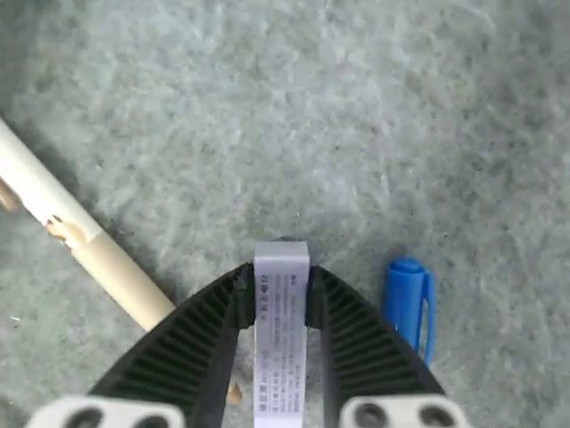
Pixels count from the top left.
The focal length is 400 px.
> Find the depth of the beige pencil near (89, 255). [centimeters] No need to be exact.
about 12 cm
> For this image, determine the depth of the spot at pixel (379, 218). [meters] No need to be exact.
about 0.13 m
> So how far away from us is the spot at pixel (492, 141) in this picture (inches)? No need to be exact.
about 5 in
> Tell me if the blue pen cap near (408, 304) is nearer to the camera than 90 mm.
no
